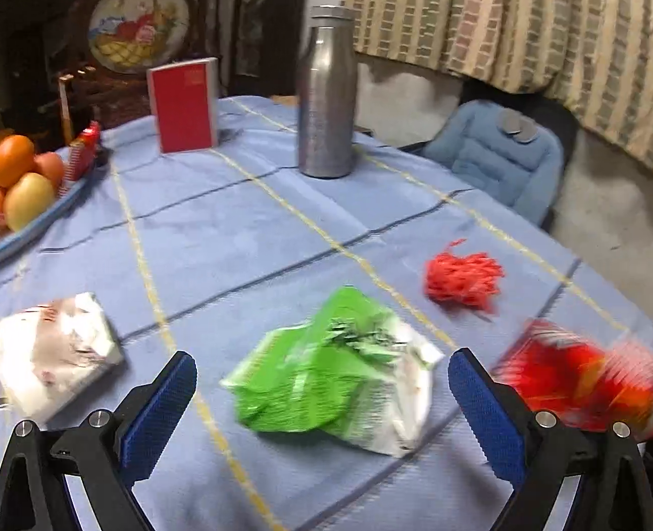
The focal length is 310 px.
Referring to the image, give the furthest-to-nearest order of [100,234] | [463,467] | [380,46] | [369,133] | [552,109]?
1. [369,133]
2. [380,46]
3. [552,109]
4. [100,234]
5. [463,467]

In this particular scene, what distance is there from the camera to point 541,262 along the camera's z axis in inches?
10.44

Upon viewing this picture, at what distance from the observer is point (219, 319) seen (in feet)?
0.67

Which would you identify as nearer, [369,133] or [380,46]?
[380,46]

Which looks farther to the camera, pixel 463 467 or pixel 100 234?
pixel 100 234

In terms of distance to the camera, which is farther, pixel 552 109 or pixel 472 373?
pixel 552 109

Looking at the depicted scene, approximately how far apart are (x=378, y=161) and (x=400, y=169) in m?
0.04

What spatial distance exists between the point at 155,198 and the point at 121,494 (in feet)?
1.16

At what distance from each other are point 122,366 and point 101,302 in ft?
0.23

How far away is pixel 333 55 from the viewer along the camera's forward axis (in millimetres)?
290

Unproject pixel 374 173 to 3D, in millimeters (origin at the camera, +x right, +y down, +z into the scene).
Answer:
(62, -118, 386)

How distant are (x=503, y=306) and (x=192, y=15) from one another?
64.8 centimetres

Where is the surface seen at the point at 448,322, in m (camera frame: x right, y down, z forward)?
(0.090, 0.042, 0.215)

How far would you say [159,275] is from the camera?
23.3cm

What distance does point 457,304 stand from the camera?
22.8 cm

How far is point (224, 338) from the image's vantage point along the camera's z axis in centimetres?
19.5

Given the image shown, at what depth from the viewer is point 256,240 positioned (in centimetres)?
27.5

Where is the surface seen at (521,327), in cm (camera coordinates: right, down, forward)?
(15.8, 5.0, 21.2)

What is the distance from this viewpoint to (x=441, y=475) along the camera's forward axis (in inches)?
5.22

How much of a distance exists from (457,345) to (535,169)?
85.0 cm

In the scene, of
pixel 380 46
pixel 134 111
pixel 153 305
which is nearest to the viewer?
pixel 153 305

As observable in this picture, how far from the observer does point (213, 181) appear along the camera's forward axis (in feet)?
1.18

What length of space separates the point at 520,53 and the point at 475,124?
11.84 inches
